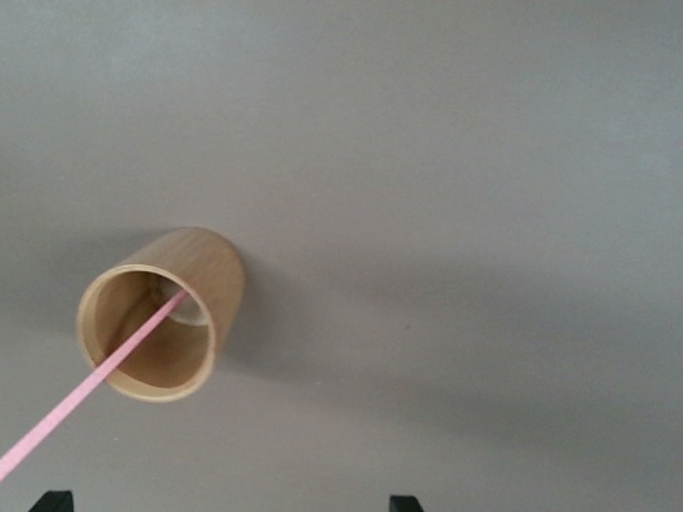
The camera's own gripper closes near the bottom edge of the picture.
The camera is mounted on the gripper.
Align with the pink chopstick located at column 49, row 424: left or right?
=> left
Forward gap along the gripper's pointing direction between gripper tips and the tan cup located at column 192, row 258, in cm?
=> 17.3cm
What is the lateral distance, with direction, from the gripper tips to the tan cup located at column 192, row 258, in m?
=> 0.036m to the left
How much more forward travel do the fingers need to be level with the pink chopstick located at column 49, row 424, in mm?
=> 113mm
